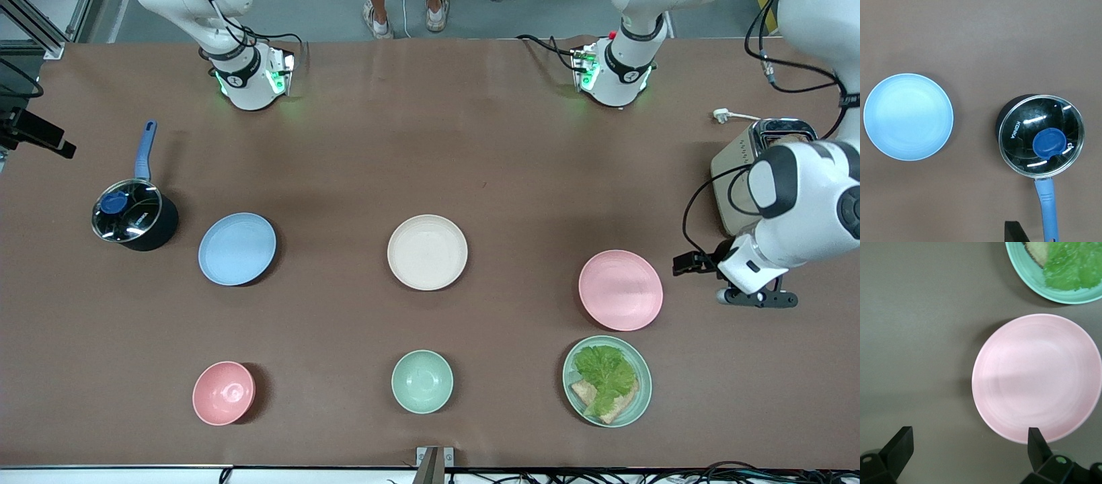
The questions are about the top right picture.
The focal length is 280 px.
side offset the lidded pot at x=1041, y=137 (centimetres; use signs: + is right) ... 19.5
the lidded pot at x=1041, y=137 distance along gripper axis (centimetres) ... 33.6
